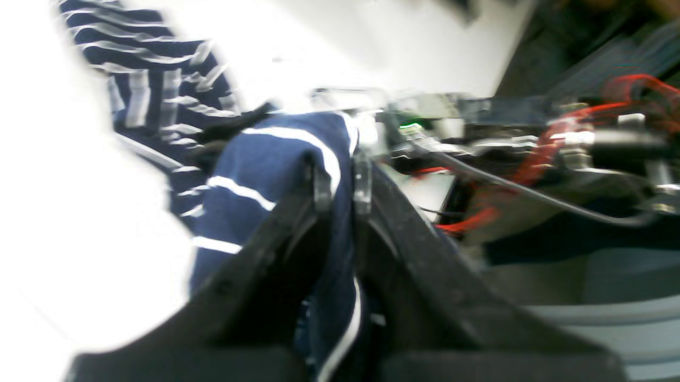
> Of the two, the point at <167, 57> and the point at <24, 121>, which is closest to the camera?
the point at <24, 121>
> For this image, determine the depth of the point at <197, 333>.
about 5.1 cm
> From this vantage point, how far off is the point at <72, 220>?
about 22.3 cm
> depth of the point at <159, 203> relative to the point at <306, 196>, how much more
about 16.0 cm
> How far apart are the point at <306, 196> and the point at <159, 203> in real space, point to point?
about 21.9 cm
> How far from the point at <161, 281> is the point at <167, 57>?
about 23.2 cm
